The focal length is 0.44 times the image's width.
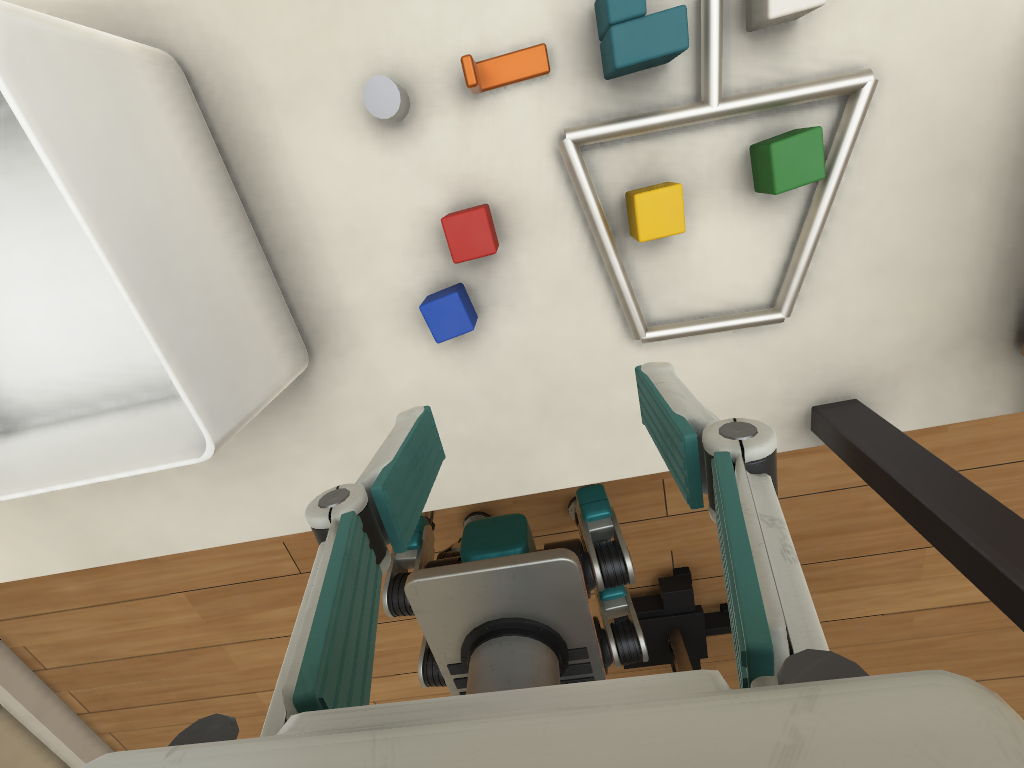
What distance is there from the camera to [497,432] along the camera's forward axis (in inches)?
15.70

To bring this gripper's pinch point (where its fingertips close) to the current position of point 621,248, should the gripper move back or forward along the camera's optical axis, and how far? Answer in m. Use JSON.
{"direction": "forward", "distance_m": 0.160}

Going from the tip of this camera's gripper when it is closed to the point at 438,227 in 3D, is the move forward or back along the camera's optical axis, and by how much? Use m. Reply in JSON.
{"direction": "forward", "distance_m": 0.158}

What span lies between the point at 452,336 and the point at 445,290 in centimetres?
3.5

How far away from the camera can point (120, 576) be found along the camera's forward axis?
159.3 cm

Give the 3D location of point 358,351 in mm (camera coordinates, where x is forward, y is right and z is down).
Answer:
(371, -121, -26)

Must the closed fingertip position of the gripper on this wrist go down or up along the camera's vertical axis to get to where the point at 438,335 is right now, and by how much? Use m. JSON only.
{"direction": "up", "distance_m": 0.052}

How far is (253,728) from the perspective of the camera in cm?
195.2

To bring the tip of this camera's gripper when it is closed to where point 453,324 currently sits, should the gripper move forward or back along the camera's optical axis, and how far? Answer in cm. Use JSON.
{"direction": "forward", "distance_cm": 15.6}

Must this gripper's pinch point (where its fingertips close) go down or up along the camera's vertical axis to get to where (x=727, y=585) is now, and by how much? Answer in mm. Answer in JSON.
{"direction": "down", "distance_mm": 22}

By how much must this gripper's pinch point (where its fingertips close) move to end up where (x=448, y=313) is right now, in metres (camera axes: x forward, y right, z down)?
(0.153, -0.052, -0.066)

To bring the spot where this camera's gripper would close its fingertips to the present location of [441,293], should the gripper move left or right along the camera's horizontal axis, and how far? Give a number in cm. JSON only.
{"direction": "left", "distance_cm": 5.8}

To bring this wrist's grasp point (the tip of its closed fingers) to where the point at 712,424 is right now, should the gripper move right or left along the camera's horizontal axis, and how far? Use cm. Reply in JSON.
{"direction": "right", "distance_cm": 4.4}

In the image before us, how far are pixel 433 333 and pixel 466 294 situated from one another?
0.038 meters

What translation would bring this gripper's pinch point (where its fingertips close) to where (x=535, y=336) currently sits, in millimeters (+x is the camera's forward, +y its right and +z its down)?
(190, 10, -54)

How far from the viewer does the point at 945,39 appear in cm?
27.5

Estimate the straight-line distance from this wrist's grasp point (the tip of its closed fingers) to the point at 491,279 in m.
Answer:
0.197

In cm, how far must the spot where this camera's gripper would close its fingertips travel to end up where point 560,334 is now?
19.9

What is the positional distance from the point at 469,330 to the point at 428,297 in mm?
41

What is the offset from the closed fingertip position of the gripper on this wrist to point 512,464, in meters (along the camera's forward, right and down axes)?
(0.241, -0.008, 0.053)
